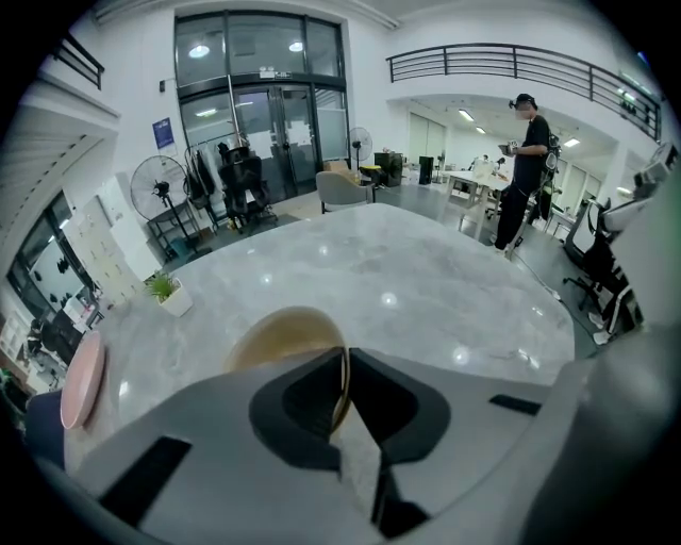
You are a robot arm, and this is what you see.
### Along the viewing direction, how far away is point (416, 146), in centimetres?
455.2 cm

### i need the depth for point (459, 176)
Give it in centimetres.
114.8 cm

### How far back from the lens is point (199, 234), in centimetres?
220.0 cm

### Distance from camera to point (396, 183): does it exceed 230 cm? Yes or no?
yes

